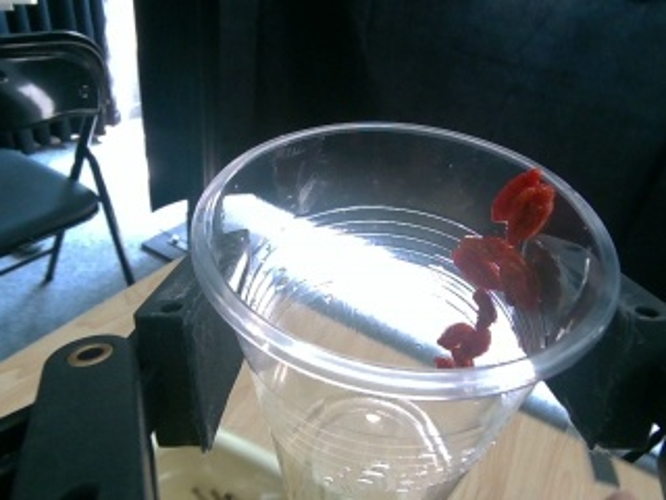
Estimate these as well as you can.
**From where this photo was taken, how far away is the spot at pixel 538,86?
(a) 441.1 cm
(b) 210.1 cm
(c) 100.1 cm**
c

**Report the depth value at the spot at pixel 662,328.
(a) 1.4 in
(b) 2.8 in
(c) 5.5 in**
b

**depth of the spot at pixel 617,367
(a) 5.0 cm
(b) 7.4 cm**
b

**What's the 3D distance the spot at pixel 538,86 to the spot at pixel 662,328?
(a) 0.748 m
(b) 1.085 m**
b

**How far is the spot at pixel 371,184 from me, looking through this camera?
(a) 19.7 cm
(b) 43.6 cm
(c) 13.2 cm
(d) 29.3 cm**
c

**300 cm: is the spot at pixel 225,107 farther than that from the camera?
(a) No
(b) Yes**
a

